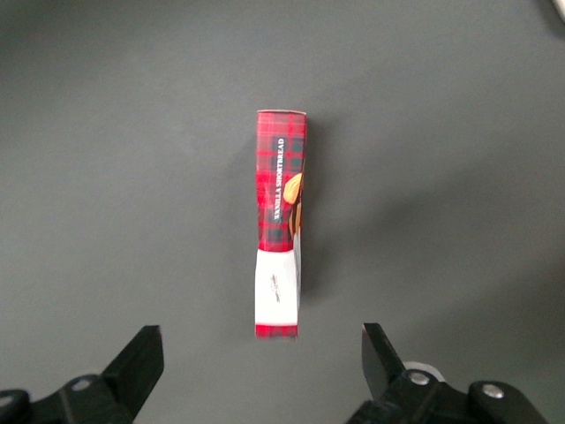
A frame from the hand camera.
<question>What depth does the camera see the red cookie box at pixel (281, 221) at? Report lengths in centimetres. Just the number.</question>
<answer>28.9</answer>
<question>Camera distance of the spot at (450, 14)? Report lengths in centimetres. Just the number.</question>
<answer>34.6</answer>
<question>Tell me the distance between the red cookie box at pixel (281, 221) and the spot at (172, 96). Report lengths in centimetres. Just the number.</question>
<answer>20.0</answer>
